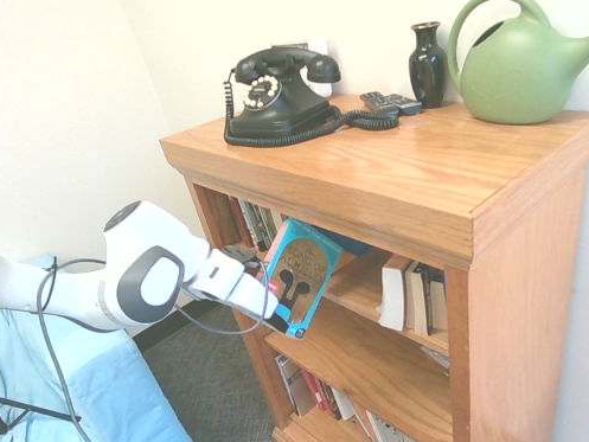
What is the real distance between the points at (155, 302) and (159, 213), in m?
0.133
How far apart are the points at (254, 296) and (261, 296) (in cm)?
1.2
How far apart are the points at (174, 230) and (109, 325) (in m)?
0.164
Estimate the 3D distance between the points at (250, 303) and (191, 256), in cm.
11.5
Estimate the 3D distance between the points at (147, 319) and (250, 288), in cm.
15.4
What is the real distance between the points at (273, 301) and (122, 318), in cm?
21.7
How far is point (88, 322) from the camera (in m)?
0.684
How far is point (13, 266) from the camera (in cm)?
60.3
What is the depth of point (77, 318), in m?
0.678
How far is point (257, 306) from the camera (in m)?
0.728
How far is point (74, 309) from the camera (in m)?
0.670
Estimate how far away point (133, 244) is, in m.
0.643
